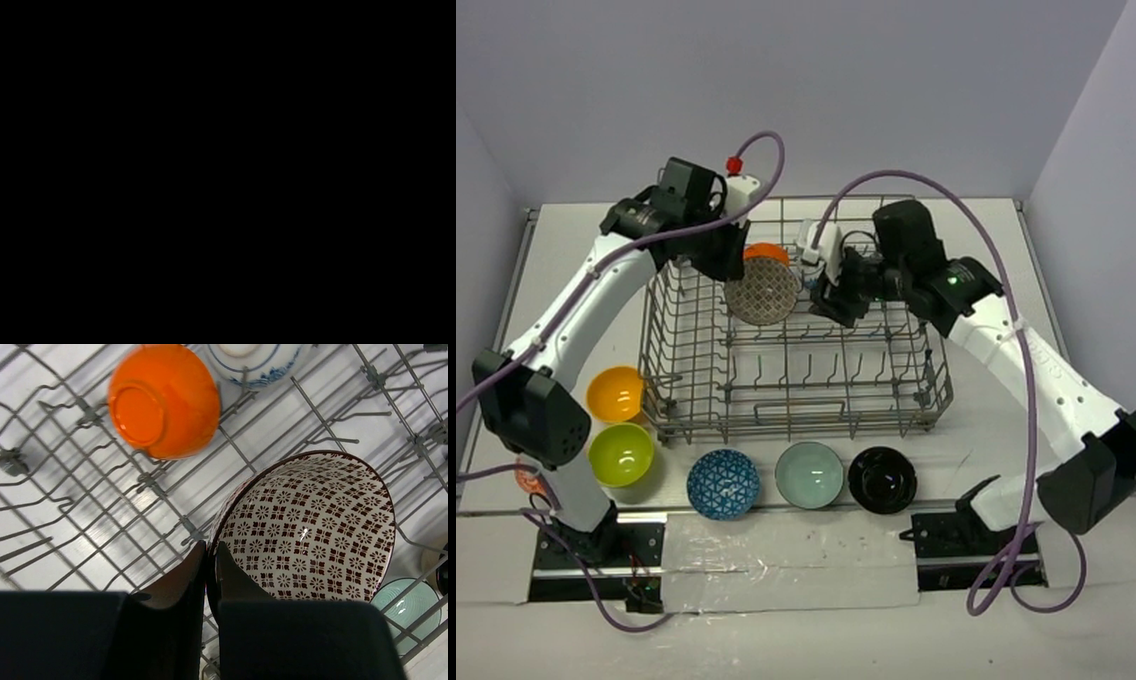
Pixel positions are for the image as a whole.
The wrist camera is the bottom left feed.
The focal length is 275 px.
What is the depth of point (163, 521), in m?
0.364
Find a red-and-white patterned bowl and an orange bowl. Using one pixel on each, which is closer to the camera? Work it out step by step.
Red-and-white patterned bowl: pixel (315, 526), depth: about 19.0 cm
Orange bowl: pixel (164, 401), depth: about 23.3 cm
Depths: 19.0 < 23.3
Closer to the camera: red-and-white patterned bowl
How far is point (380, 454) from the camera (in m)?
0.378
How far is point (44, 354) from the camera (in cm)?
32.7
